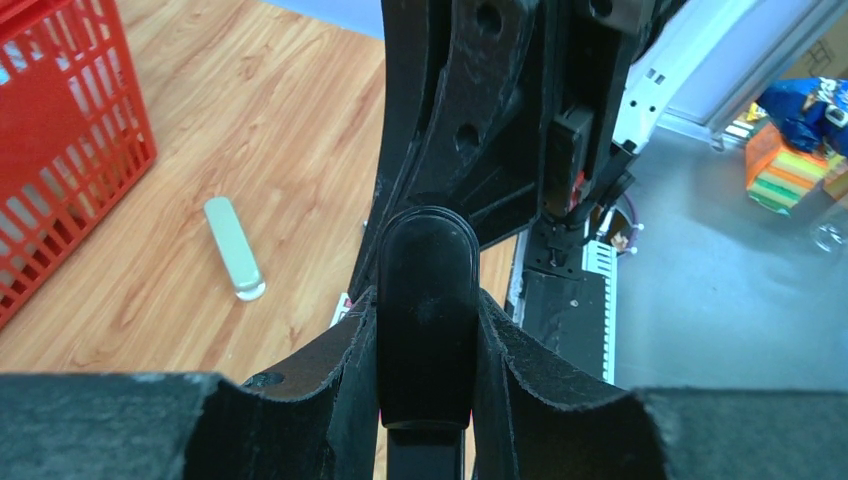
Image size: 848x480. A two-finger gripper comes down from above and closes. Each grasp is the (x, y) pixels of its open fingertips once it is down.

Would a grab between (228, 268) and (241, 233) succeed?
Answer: No

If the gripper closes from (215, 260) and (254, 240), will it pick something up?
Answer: Yes

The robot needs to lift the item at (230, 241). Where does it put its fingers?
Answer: [[212, 262], [260, 245]]

